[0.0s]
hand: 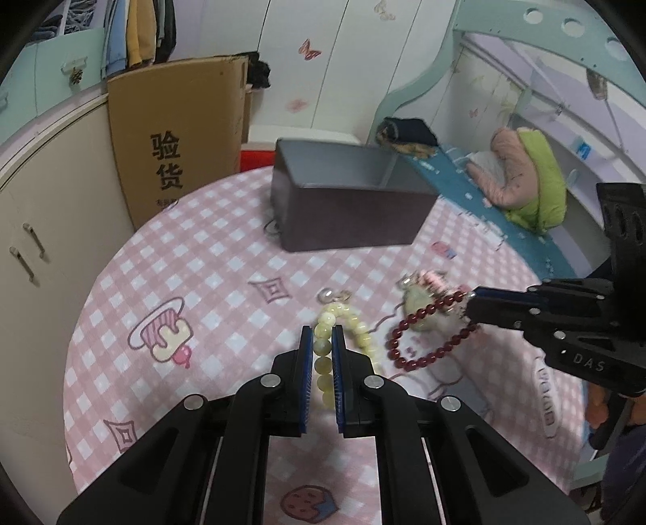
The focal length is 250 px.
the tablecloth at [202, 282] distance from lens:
180 millimetres.
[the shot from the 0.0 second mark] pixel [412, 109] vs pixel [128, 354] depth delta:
1200 millimetres.
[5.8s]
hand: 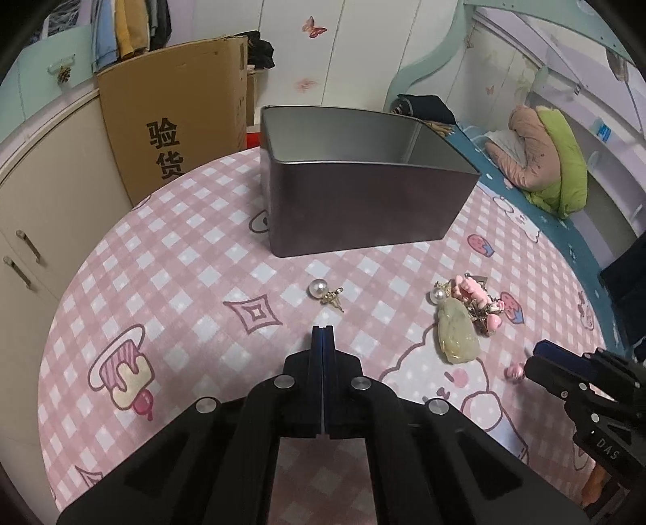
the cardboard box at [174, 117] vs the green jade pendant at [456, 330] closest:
The green jade pendant.
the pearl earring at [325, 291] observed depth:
150 millimetres.
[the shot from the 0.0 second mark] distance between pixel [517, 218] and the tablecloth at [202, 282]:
1583 millimetres.
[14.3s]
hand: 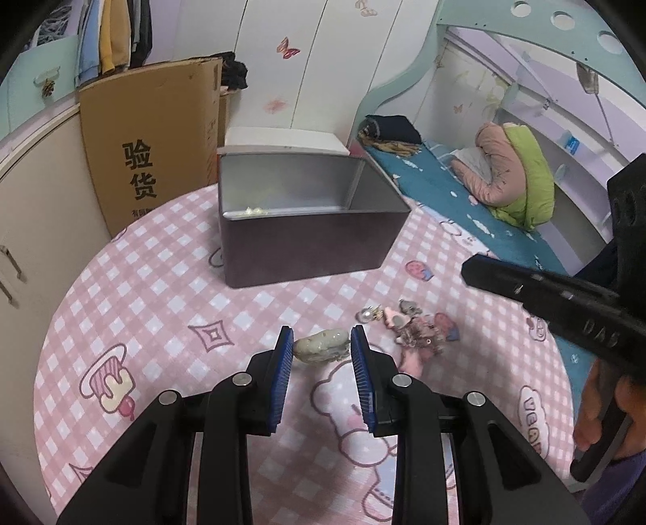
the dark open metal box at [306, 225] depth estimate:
162 millimetres.
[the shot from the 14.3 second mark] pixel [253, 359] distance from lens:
95 millimetres.
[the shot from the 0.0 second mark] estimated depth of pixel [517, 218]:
1125 millimetres.
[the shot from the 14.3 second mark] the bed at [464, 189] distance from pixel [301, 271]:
1449 millimetres.
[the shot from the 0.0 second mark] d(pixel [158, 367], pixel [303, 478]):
115 millimetres.
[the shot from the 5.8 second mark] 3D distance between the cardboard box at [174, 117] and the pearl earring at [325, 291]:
749 millimetres.
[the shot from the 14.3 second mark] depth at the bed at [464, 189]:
1267 millimetres.
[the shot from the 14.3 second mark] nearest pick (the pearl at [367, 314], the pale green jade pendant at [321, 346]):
The pale green jade pendant.
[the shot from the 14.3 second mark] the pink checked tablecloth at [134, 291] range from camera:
159 millimetres.
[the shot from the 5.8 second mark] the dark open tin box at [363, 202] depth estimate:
139 millimetres.
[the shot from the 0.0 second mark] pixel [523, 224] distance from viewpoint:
1129 millimetres.
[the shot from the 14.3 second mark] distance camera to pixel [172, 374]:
131 millimetres.
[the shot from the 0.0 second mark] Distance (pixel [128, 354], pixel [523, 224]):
1696 millimetres.
